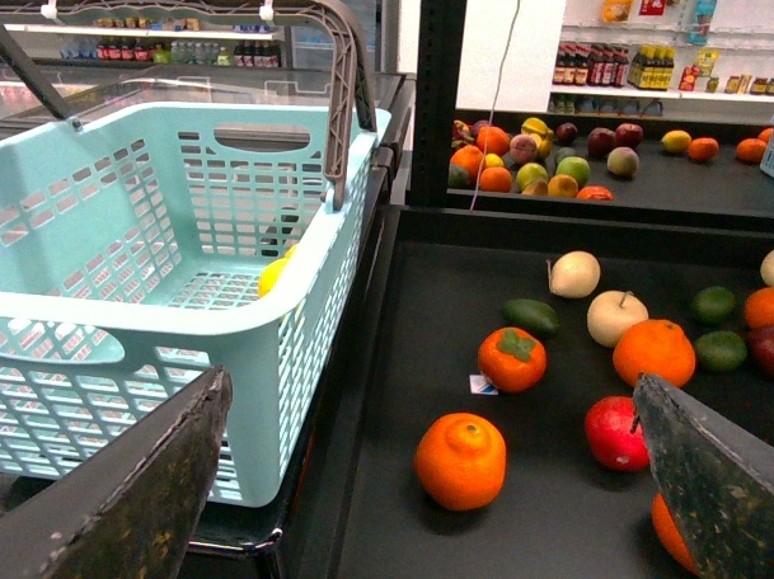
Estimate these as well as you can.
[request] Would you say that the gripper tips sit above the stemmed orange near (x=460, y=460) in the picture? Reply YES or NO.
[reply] YES.
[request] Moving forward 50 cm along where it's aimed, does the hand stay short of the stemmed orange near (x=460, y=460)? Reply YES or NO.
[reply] NO.
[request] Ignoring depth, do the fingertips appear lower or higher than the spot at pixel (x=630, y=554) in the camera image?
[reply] Higher.
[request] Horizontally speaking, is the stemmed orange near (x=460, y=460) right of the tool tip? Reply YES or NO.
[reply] YES.
